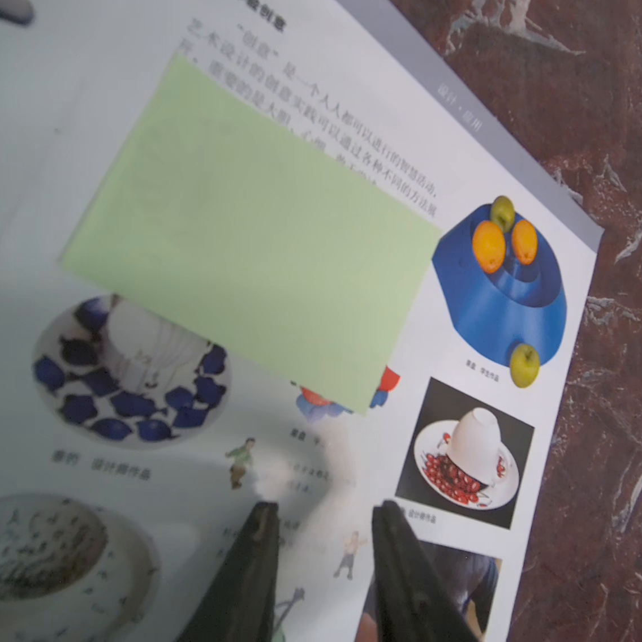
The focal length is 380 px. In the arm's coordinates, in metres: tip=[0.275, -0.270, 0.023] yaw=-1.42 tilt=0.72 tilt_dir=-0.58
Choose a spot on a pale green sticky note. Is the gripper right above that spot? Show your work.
Pale green sticky note: pixel (232, 230)
Spot straight below the gripper: (307, 500)
Offset right in the image: about -0.021 m
Offset up in the image: about 0.067 m
Image right, in the arm's axes = (cos(yaw), sin(yaw)) = (cos(-1.42), sin(-1.42)) = (0.150, -0.989)
Image up, in the arm's axes = (-sin(yaw), cos(yaw)) = (0.989, 0.150)
Move = offset right * image right + offset up * image up = -0.021 * (0.150, -0.989) + 0.067 * (0.989, 0.150) = (0.063, 0.031) m
Target = tip + move = (0.275, -0.270) + (0.063, 0.031) = (0.338, -0.239) m
Distance to move = sqrt(0.063^2 + 0.031^2) = 0.070 m
Lined up (within 0.02 m)? 0.070 >= 0.02, so no
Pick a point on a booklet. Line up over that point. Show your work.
Booklet: pixel (93, 445)
Spot straight below the gripper: (307, 500)
Offset right in the image: about -0.050 m
Offset up in the image: about 0.022 m
Image right, in the arm's axes = (cos(yaw), sin(yaw)) = (cos(-1.42), sin(-1.42)) = (0.150, -0.989)
Image up, in the arm's axes = (-sin(yaw), cos(yaw)) = (0.989, 0.150)
Move = offset right * image right + offset up * image up = -0.050 * (0.150, -0.989) + 0.022 * (0.989, 0.150) = (0.014, 0.053) m
Target = tip + move = (0.275, -0.270) + (0.014, 0.053) = (0.289, -0.217) m
Distance to move = sqrt(0.014^2 + 0.053^2) = 0.055 m
Lined up already (within 0.02 m)? 0.055 >= 0.02, so no
